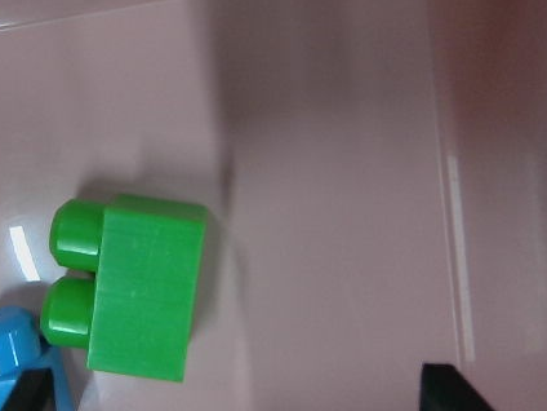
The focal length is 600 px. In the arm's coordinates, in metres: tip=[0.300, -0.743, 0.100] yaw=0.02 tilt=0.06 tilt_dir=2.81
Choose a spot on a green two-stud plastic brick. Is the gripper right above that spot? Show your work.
Green two-stud plastic brick: pixel (128, 314)
Where the gripper would land: (231, 284)
Offset right in the picture ≈ -0.038 m
Offset up in the picture ≈ -0.001 m
Picture right, in the arm's axes = (cos(yaw), sin(yaw)) = (cos(0.02), sin(0.02)) = (1.000, 0.020)
Picture up, in the arm's axes = (-sin(yaw), cos(yaw)) = (-0.020, 1.000)
Move = offset right * picture right + offset up * picture up = -0.038 * (1.000, 0.020) + (-0.001) * (-0.020, 1.000) = (-0.038, -0.002) m
New position = tip + move = (0.300, -0.743) + (-0.038, -0.002) = (0.262, -0.745) m
Distance to move = sqrt((-0.038)^2 + (-0.002)^2) = 0.038 m
Lined up (within 0.02 m)? 0.038 >= 0.02, so no
